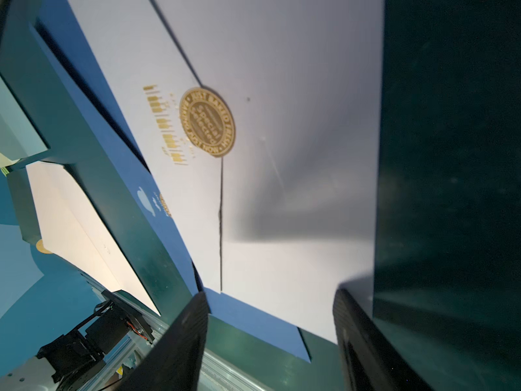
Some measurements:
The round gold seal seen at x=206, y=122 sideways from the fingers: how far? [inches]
Left 1.0 in
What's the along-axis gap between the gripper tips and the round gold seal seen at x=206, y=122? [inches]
About 1.0 in
